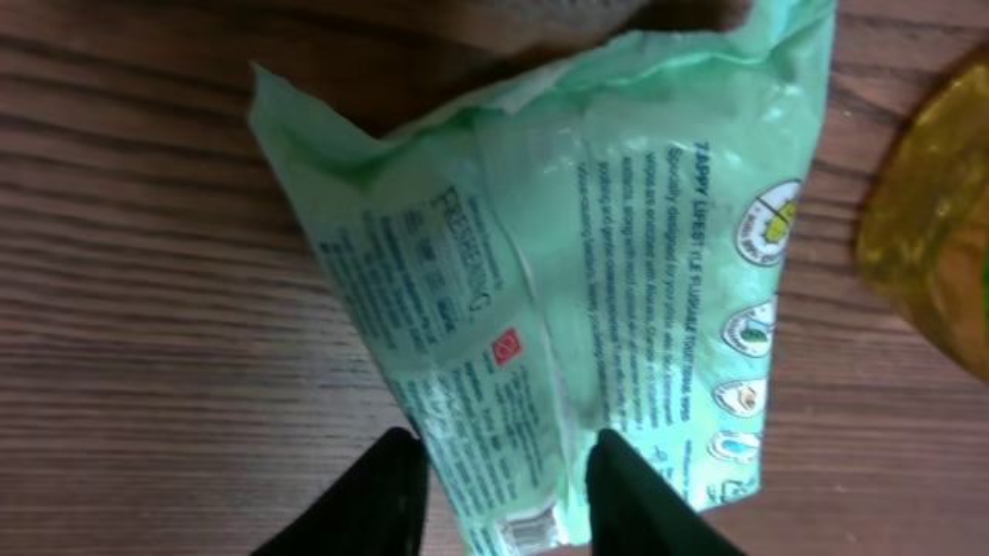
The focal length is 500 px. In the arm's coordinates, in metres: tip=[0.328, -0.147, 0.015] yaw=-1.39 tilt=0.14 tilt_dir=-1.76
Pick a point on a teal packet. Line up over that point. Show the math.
Teal packet: at (547, 233)
Where the gripper would land: (478, 372)
Gap right in the image ≈ 0.008 m
Gap up in the image ≈ 0.044 m
Image right, in the arm's axes = (cos(yaw), sin(yaw)) = (cos(-1.39), sin(-1.39)) = (0.180, -0.984)
Image up, in the arm's axes = (-sin(yaw), cos(yaw)) = (0.984, 0.180)
Move = gap right × image right + gap up × image up = 0.008 × (0.180, -0.984) + 0.044 × (0.984, 0.180) = (0.045, 0.000) m
Goal = tip + move = (0.328, -0.147) + (0.045, 0.000) = (0.373, -0.147) m
Distance to move = √(0.045² + 0.000²) = 0.045 m
Lined up before the move (within 0.02 m)? 0.045 ≥ 0.02, so no
